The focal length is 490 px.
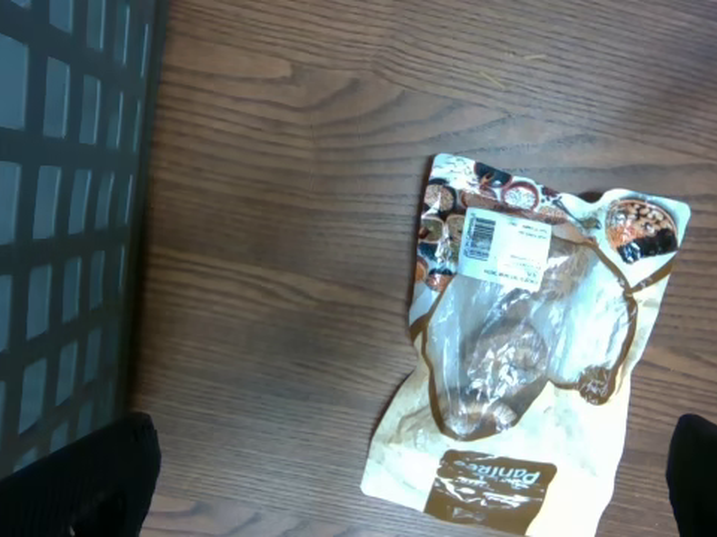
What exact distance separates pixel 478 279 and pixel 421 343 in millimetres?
54

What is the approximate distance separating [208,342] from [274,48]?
0.182 m

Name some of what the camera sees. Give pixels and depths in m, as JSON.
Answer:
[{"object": "white barcode label", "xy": [502, 248], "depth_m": 0.267}]

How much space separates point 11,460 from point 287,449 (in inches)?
6.29

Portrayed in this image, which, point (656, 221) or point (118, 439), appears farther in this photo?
point (656, 221)

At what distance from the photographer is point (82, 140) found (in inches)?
8.33

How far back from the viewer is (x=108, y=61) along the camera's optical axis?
22.6 centimetres

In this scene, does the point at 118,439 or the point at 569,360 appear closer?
the point at 118,439

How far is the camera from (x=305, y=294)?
30.7cm

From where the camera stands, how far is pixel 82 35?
0.201 metres

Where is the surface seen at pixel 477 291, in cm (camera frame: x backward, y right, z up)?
(-27.2, 6.8, -1.3)

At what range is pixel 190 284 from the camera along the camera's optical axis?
1.018 feet

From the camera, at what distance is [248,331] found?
1.025 ft

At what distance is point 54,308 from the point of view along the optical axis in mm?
208

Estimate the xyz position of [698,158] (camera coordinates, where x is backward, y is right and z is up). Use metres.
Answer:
(-0.281, 0.212, 0.069)

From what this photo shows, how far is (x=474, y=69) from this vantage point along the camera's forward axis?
11.14 inches

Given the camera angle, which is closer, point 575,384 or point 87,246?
point 87,246

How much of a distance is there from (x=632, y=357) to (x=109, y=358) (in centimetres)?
31.1
